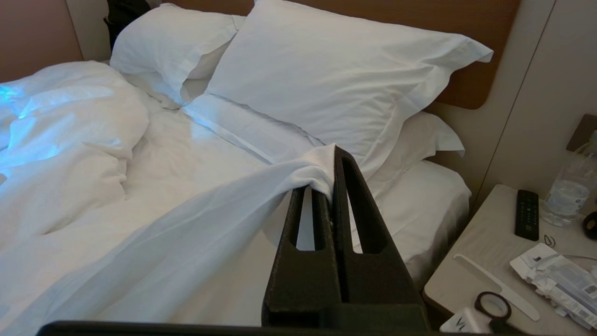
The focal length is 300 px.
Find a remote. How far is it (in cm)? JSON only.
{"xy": [527, 215], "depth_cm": 74.6}
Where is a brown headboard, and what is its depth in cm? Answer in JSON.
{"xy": [475, 81], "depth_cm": 79.3}
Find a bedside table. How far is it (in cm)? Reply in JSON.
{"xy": [489, 262], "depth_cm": 65.2}
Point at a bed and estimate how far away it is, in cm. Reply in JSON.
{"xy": [420, 210], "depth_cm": 71.1}
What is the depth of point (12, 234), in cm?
51.3
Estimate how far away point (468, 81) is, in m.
0.81
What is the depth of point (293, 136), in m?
0.81
